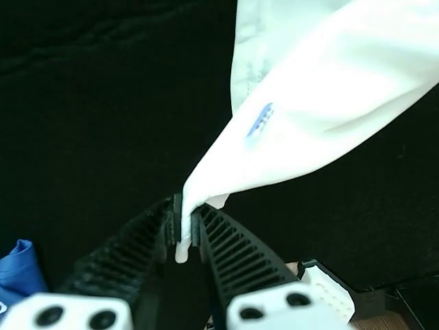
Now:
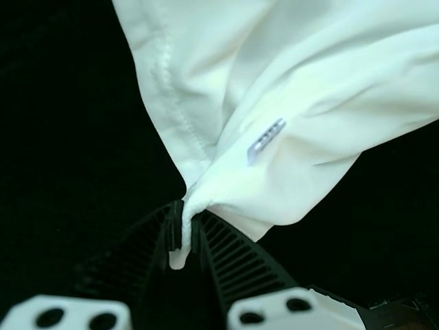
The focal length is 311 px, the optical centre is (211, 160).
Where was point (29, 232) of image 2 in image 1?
[107, 186]
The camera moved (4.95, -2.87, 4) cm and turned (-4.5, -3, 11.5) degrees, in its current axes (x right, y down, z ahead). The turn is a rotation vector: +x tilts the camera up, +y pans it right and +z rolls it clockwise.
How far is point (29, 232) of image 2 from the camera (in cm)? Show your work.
In image 1: (107, 186)
Lens distortion: small
Without the rotation = (107, 186) rotated by (4.5, 3, -11.5) degrees = (130, 180)
Parallax in x = 130 - 29 = 101 px
Pixels from centre = 130 - 211 = -81 px
Depth = (focal length * move right - pixels from centre * move ahead) / parallax = (311 * 4.95 - (-81) * 4) / 101 = (1539.45 - (-324)) / 101 = 1863.45 / 101 = 18.4 cm
